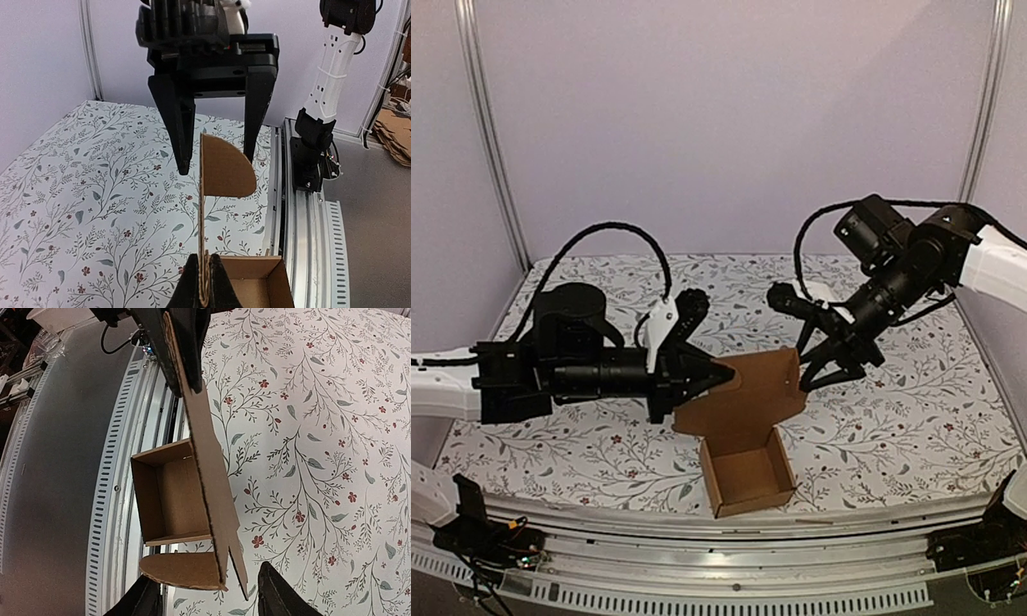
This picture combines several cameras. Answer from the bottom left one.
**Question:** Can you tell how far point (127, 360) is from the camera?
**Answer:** I'd say 475 mm.

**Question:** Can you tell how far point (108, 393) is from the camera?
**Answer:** I'd say 449 mm.

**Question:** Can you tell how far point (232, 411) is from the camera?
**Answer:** I'd say 378 mm.

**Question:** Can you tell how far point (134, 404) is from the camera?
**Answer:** I'd say 422 mm.

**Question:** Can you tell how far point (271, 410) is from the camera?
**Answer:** I'd say 366 mm.

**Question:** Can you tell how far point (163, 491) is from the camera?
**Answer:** I'd say 279 mm.

